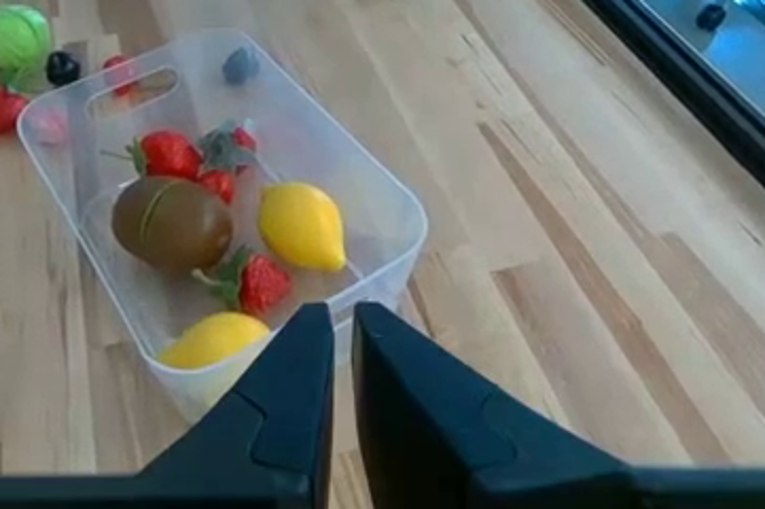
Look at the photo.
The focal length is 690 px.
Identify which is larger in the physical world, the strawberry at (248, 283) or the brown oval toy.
brown oval toy
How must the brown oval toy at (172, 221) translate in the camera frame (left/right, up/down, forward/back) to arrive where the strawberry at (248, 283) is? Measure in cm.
right 4.0, down 3.0 and back 1.5
